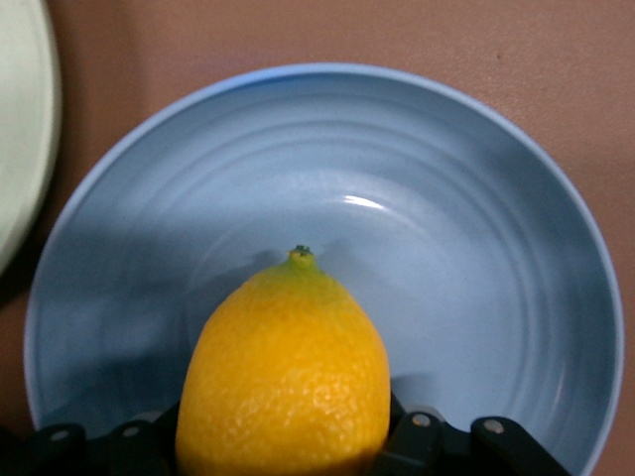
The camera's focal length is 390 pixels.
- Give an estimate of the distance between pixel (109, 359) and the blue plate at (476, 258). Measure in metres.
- 0.13 m
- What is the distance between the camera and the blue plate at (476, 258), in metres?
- 0.13 m
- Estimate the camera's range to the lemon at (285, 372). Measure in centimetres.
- 9 cm
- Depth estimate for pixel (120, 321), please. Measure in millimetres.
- 132 mm
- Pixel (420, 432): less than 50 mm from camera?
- nope
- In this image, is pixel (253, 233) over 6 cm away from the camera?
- yep
